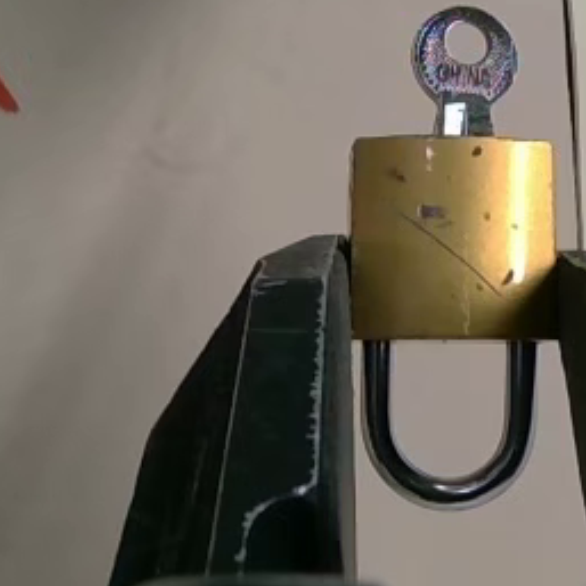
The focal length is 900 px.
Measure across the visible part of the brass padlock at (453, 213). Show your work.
Real span: about 6.2 cm
Endpoints: (453, 10), (453, 505)
Span in the image = 505 - 10 = 495 px
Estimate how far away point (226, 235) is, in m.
0.187
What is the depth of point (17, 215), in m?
0.151
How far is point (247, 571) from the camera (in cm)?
6.3
